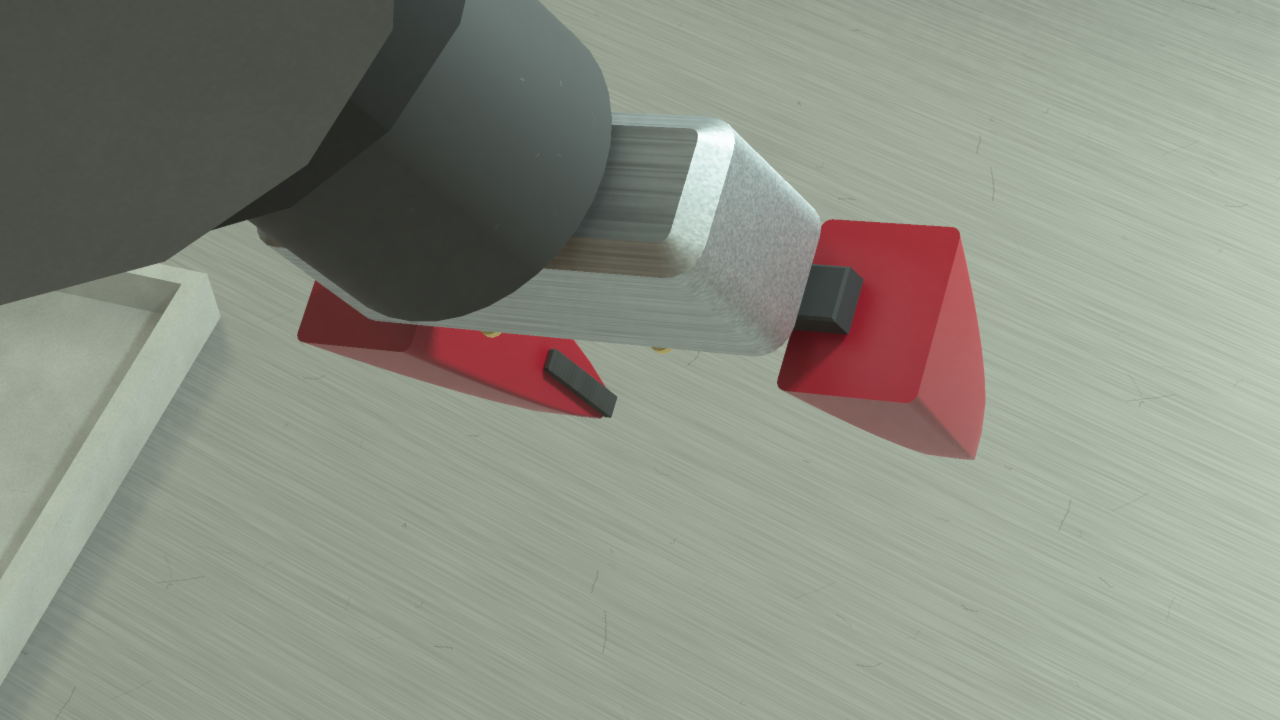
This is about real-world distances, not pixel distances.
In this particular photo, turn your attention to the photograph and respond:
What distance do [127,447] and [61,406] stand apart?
0.114 feet

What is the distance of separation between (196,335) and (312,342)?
0.463 metres

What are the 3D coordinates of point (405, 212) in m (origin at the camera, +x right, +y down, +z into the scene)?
(-0.033, -0.021, 0.438)

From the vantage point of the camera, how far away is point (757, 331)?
47.4 centimetres

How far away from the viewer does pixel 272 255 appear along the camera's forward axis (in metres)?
1.025

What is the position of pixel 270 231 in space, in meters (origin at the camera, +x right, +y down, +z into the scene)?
(-0.054, -0.019, 0.447)

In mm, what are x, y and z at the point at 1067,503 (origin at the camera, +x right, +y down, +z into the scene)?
(128, 43, 919)

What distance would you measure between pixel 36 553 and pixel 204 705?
0.071 m

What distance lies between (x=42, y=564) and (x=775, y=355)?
0.772 ft

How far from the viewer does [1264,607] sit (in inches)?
34.90

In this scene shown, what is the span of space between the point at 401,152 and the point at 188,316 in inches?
22.42

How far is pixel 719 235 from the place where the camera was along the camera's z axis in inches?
18.05

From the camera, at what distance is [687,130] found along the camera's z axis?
18.13 inches

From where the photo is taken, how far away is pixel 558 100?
0.450 metres

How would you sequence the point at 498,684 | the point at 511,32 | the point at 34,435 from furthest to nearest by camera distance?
the point at 34,435, the point at 498,684, the point at 511,32

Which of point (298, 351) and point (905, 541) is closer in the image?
point (905, 541)

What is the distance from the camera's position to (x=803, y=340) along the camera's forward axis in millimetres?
490

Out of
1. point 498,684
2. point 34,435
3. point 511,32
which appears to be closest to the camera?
point 511,32

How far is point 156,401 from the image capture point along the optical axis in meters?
0.977

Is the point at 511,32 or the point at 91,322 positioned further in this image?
the point at 91,322

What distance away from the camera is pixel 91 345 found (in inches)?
39.46

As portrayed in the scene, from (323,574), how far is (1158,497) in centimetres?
25.2
